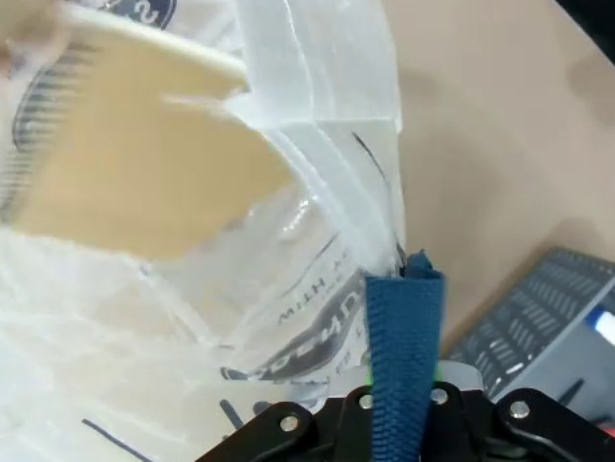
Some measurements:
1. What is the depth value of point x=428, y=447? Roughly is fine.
Close to 9 centimetres.
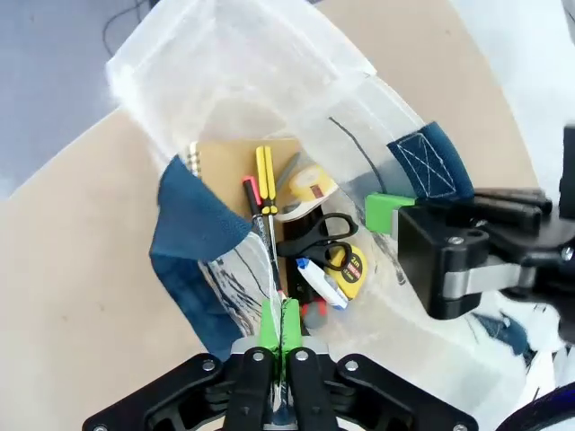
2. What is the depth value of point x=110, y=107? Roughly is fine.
Close to 110 centimetres.
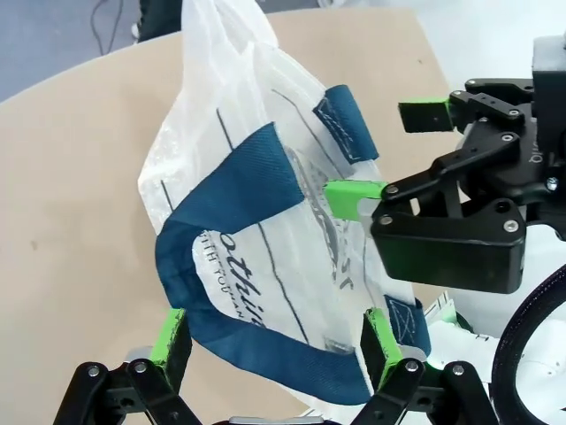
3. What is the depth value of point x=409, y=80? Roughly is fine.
Close to 55 centimetres.
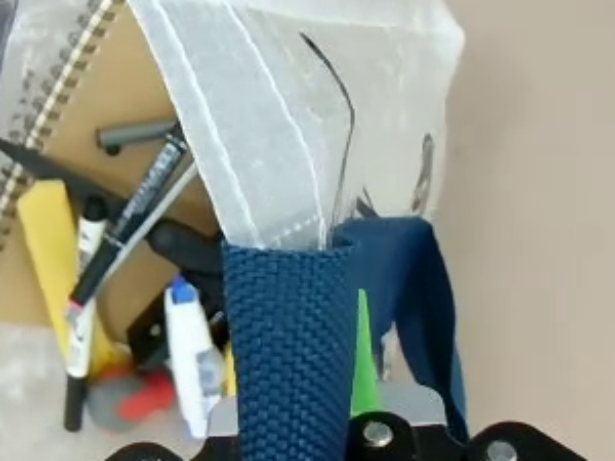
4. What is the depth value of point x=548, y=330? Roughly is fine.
Close to 41 centimetres.
